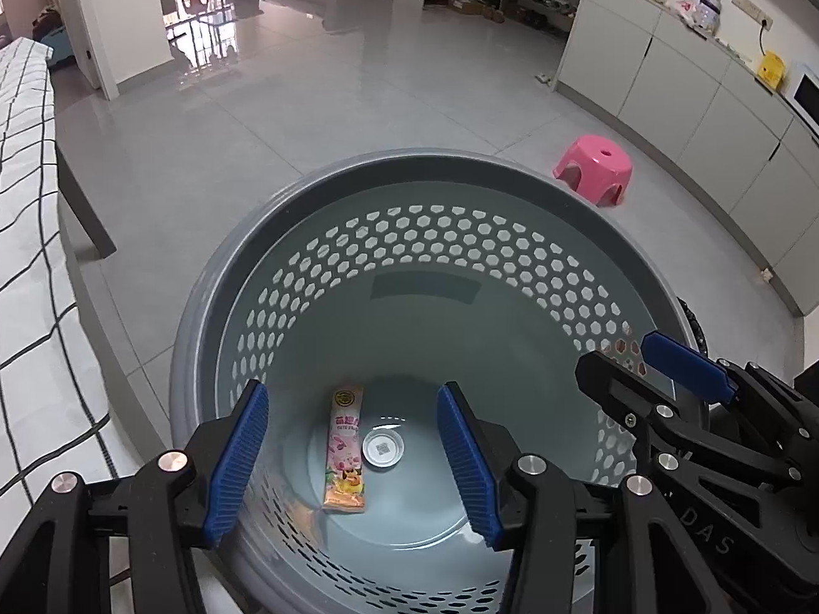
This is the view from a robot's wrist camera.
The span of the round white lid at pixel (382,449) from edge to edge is four centimetres.
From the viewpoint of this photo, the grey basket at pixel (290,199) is eighteen centimetres away.
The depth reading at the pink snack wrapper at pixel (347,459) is thirty-four centimetres.
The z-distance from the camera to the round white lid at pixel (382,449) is thirty-five centimetres.
